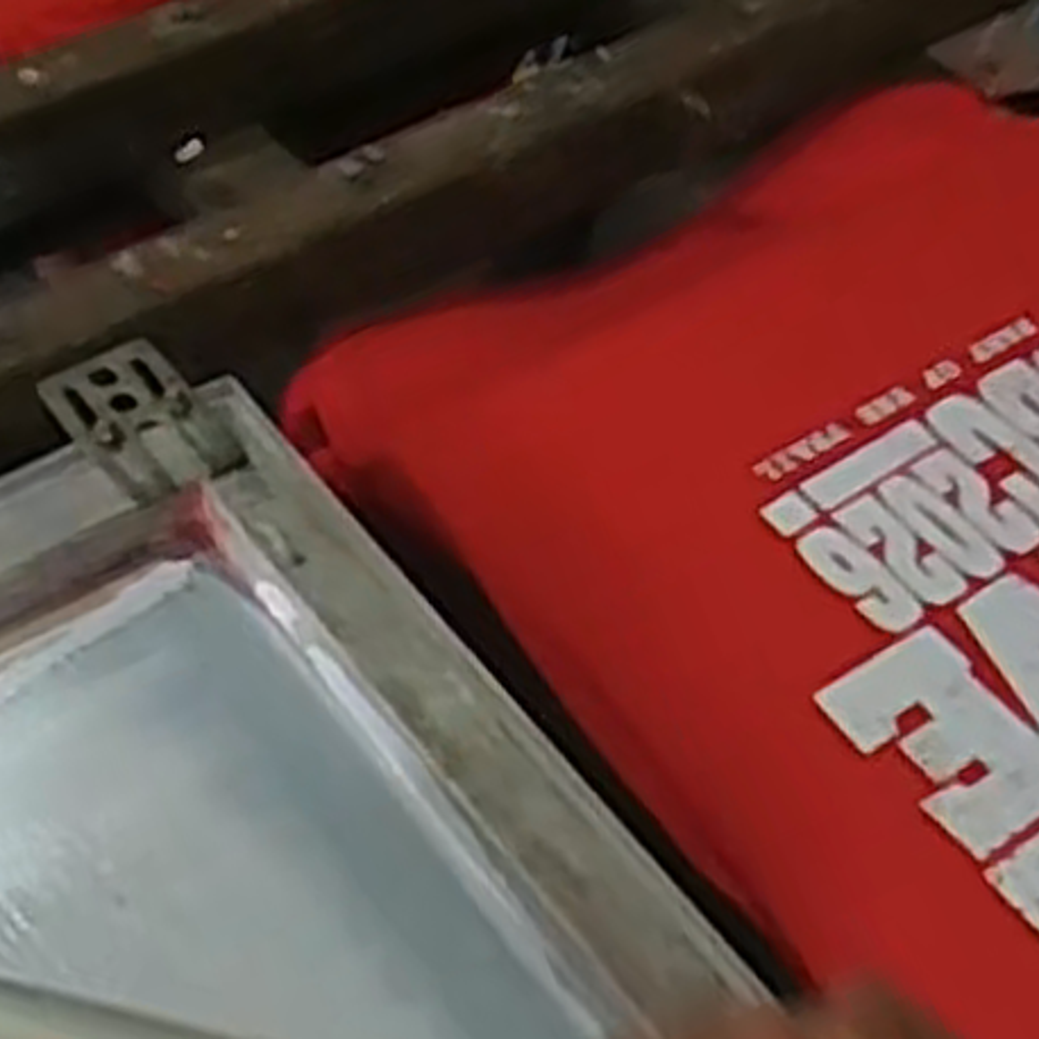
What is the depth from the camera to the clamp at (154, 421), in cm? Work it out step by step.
Edges: (38, 385), (246, 461)
Real size across the view ≈ 8.6 cm
Size in pixels = √((246 − 38)² + (461 − 385)²) = 221 px
Focal length ≈ 1700 px
Distance from the camera = focal length × real size / size in pixels = 1700 × 8.6 / 221 = 66.2 cm
